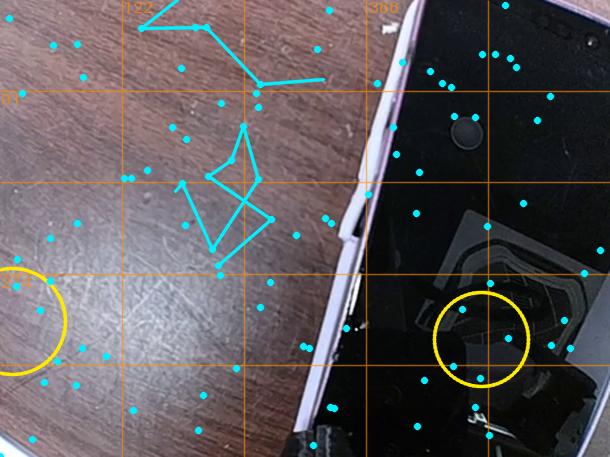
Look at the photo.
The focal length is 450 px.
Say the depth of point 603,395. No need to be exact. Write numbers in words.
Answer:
nine centimetres
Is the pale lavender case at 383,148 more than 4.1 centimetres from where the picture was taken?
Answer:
yes
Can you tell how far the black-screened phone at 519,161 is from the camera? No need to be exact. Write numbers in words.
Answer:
nine centimetres
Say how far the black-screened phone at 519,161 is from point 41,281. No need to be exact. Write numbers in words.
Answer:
twelve centimetres
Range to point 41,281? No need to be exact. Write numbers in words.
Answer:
eleven centimetres
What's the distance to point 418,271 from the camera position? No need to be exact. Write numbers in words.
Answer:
nine centimetres
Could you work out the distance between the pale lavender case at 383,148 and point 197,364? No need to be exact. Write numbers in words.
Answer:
seven centimetres
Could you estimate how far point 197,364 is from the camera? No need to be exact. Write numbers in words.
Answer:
eleven centimetres
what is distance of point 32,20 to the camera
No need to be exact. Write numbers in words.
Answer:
eleven centimetres
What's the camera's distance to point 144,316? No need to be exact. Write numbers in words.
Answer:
eleven centimetres
